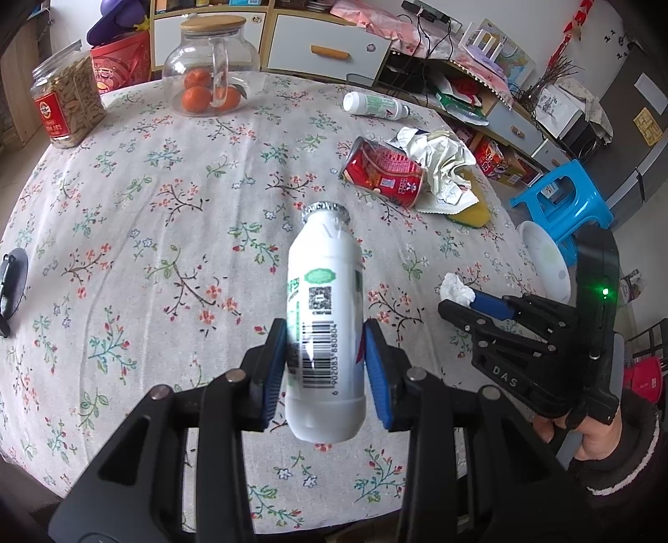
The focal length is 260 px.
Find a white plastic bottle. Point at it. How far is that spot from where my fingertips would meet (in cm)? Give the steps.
Where the fingertips would meet: at (324, 329), depth ~ 13.1 cm
White plastic bottle: at (324, 318), depth ~ 10.5 cm
Forward = object depth - fingertip depth = 10.5 - 13.1 = -2.6 cm
Right of the fingertips ~ 0.0 cm
Down from the fingertips ~ -1.2 cm
Distance = sqrt(forward**2 + right**2 + down**2) = sqrt((-2.6)**2 + 0.0**2 + (-1.2)**2) = 2.9 cm
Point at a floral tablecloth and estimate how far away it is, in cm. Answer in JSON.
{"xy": [167, 234], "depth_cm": 18.2}
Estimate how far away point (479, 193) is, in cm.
29.1
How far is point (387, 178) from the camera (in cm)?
25.0
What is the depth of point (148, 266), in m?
0.166
